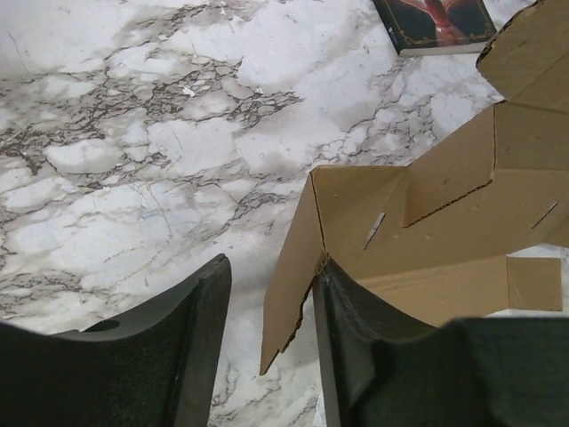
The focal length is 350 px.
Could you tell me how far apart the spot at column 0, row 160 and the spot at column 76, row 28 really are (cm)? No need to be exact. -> 10
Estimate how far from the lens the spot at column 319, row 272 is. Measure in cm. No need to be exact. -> 12
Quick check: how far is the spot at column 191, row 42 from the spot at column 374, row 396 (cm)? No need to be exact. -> 28
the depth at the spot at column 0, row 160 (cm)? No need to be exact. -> 19
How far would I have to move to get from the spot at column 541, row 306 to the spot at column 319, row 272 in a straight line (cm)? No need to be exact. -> 26
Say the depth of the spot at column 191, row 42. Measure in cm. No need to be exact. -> 26
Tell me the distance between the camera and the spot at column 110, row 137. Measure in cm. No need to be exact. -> 22
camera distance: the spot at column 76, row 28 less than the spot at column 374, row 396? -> Nope.
